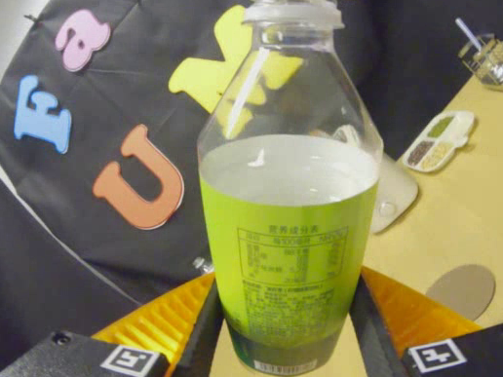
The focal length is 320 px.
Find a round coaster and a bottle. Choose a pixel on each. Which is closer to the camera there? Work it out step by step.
Round coaster: at (462, 291), depth ≈ 27.2 cm
Bottle: at (290, 142), depth ≈ 8.7 cm
Depths: 8.7 < 27.2
Answer: bottle
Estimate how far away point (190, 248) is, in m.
0.84
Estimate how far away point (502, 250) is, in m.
0.27
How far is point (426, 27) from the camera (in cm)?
70.8
